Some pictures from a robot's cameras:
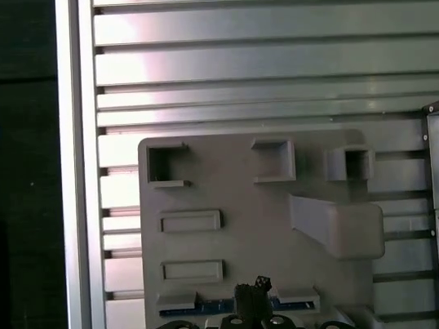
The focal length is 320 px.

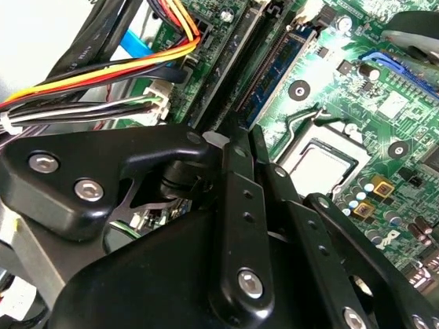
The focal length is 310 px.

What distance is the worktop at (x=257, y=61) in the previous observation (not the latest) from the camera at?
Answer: approx. 318 mm
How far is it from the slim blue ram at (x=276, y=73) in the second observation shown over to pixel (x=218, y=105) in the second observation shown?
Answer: approx. 36 mm
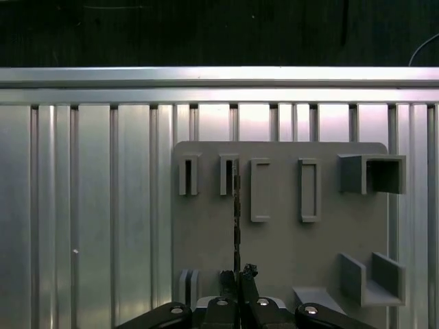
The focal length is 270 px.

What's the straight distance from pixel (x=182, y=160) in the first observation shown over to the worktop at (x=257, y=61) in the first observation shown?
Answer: approx. 122 mm
